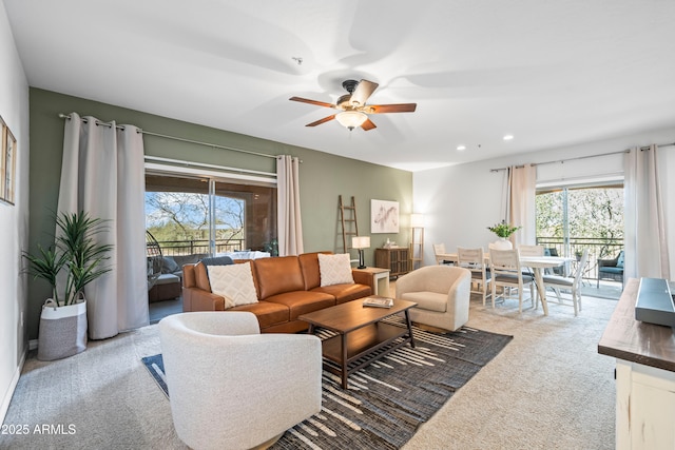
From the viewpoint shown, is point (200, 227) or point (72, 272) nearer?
point (72, 272)

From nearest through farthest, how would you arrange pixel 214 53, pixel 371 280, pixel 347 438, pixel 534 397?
pixel 347 438 → pixel 534 397 → pixel 214 53 → pixel 371 280

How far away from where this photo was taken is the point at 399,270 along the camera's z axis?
6832 mm

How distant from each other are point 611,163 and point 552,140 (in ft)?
3.27

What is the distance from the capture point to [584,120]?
13.4 ft

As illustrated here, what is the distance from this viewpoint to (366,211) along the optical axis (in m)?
6.63

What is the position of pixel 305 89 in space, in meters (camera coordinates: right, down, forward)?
(-0.34, -1.46, 3.16)

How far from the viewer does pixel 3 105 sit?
2045 mm

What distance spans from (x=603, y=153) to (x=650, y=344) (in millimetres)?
5501

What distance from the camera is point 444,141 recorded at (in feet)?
16.7

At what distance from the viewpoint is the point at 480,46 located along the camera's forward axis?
7.94 ft

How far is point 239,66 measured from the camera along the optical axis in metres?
2.73

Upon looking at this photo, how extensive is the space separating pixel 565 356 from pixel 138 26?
458 centimetres

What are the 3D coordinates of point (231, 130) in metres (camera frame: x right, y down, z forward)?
(-1.62, -1.45, 4.51)

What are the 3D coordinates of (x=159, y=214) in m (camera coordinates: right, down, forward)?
(-2.41, -0.14, 4.01)

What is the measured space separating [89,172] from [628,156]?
751 centimetres

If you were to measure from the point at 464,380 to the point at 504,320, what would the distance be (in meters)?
1.90

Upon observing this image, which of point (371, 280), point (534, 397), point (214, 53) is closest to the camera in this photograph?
point (534, 397)

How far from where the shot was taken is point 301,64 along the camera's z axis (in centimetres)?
267

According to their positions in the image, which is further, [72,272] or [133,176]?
[133,176]

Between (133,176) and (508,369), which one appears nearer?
(508,369)

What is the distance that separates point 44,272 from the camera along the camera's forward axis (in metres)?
2.88

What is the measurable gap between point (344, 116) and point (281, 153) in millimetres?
2445
